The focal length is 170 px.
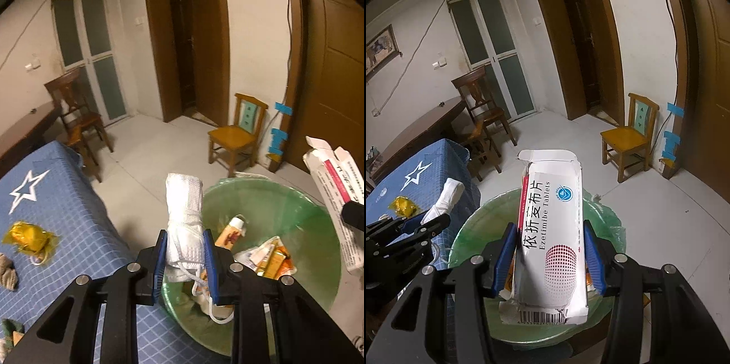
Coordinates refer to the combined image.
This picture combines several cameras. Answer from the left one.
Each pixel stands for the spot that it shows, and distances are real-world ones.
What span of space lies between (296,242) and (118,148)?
5.541 feet

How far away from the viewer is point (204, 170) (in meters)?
1.285

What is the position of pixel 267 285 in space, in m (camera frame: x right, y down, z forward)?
(0.040, 0.048, 0.062)

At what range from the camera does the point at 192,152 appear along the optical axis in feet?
4.769

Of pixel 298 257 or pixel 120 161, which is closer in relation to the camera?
pixel 298 257

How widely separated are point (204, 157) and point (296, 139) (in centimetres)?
76.7

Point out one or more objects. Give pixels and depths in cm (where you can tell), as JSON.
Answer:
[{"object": "blue checked cloth", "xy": [73, 213], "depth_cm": 22.4}, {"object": "green-lined trash bin", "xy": [283, 193], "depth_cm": 22.9}, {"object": "cord", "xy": [184, 213]}, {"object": "grey rag", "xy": [3, 270]}, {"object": "gold wrapper", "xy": [30, 236]}]

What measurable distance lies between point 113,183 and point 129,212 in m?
0.334

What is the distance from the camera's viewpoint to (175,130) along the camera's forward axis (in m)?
1.763

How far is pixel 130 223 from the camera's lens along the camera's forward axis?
3.367 ft

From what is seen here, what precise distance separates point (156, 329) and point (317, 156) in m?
0.218

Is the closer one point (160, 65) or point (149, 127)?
point (160, 65)

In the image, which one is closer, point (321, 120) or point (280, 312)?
point (280, 312)

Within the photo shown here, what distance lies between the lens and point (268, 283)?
6.4 centimetres

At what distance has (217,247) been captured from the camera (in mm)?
93

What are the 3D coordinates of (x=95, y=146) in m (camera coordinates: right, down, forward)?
(-0.973, -0.402, 1.728)

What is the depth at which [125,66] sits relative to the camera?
1708 mm

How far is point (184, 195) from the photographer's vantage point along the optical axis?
0.126 metres
